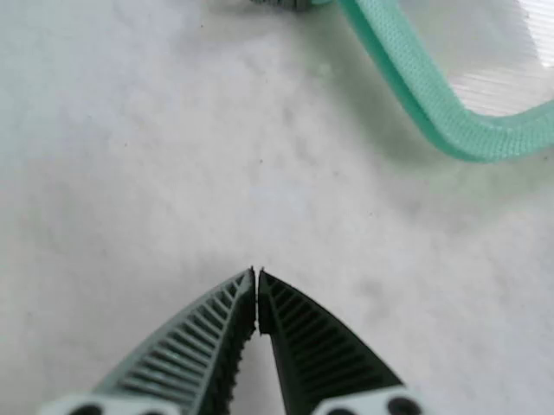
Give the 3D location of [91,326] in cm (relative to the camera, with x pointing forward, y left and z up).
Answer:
(17.8, 8.4, -5.3)

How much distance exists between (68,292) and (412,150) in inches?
6.74

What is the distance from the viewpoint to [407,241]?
17.4 centimetres

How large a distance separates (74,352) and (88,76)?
0.432 ft

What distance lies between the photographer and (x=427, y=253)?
0.173m

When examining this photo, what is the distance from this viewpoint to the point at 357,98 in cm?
18.4

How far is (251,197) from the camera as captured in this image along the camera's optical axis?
7.07 inches

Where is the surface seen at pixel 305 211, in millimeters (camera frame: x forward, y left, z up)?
(177, -13, -1)

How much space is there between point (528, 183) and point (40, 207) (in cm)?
22.6

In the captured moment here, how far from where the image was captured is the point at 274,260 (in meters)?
0.175

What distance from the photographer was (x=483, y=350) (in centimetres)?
16.5

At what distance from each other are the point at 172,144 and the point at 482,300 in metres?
0.155

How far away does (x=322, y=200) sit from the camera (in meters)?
0.178

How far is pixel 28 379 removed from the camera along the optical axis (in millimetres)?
178

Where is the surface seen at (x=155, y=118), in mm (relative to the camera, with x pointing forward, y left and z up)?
(188, 58, 43)

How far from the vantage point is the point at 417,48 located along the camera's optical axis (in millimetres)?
158

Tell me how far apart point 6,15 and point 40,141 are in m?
0.072

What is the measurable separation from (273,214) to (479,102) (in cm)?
10.5
